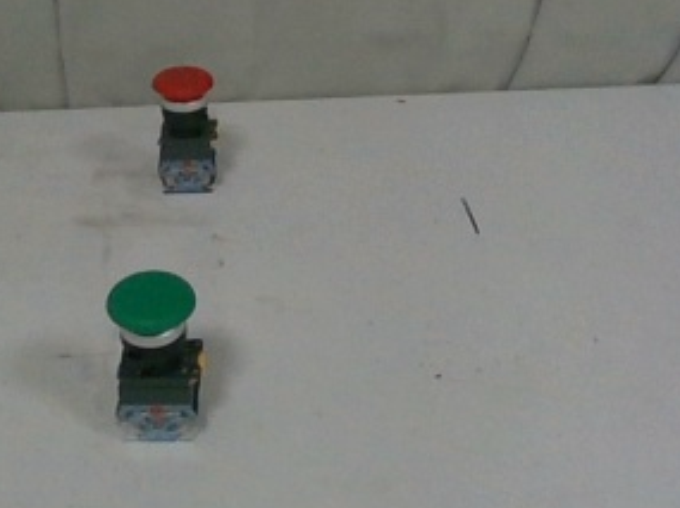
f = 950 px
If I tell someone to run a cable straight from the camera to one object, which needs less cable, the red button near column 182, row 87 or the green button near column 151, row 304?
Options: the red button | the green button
the green button

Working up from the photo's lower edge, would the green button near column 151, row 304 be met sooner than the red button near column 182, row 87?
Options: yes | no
yes

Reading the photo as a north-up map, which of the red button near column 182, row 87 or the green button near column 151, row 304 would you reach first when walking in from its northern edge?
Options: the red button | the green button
the red button

